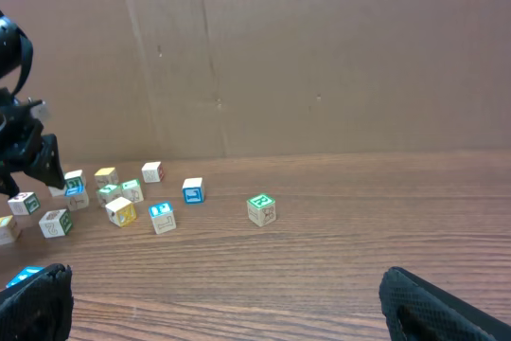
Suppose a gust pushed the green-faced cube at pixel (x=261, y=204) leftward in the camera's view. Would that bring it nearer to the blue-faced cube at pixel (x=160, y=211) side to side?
yes
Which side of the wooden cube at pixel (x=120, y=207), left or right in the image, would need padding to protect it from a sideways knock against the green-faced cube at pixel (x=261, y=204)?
right
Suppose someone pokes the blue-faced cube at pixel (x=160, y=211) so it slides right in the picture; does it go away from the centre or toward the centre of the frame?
toward the centre
